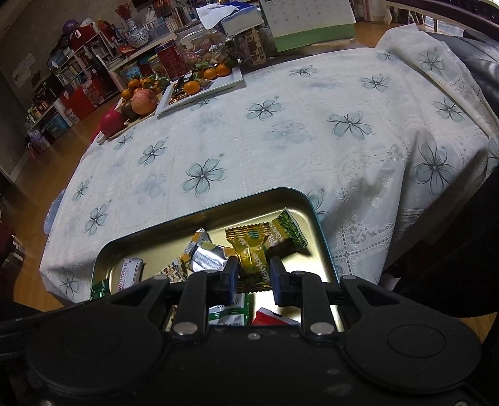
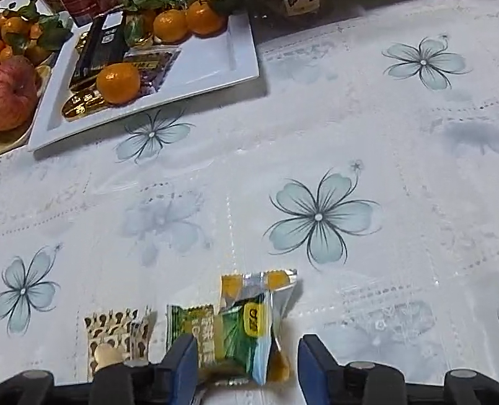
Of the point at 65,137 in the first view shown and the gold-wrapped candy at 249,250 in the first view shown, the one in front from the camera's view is the gold-wrapped candy at 249,250 in the first view shown.
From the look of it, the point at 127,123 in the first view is 64.0 centimeters from the camera.
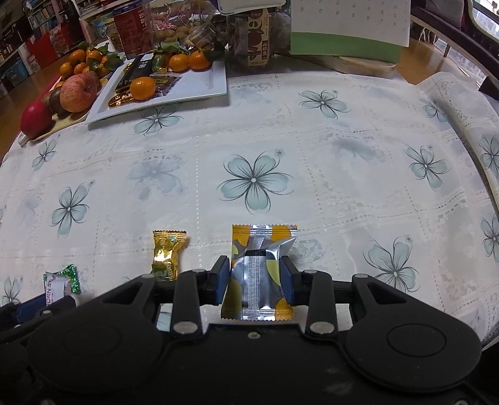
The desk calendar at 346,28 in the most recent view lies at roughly 30.7 centimeters from the camera.
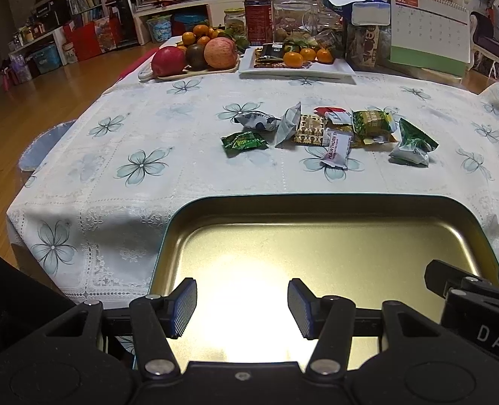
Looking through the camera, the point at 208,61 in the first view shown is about 63.8 centimeters away.
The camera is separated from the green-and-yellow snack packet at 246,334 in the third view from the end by 24.6 centimeters.
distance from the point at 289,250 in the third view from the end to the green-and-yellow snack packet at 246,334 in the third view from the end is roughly 8.3 centimeters
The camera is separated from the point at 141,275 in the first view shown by 28.4 centimeters.
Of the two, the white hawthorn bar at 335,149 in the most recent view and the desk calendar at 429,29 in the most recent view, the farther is the desk calendar.
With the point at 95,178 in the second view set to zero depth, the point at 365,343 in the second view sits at -14.5 centimeters.
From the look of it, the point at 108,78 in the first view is 211.1 centimeters from the camera.
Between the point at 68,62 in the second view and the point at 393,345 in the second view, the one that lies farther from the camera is the point at 68,62 in the second view.
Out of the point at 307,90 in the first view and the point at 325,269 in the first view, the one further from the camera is the point at 307,90 in the first view.
